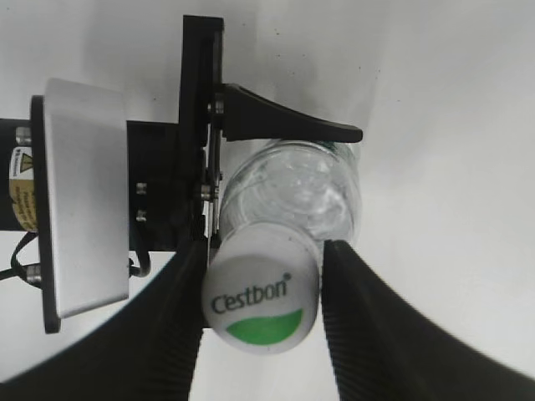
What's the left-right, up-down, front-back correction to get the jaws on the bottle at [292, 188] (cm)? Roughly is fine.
Right: 1 centimeter, up: 1 centimeter, forward: 4 centimeters.
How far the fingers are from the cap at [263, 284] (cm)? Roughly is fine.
2 centimeters.
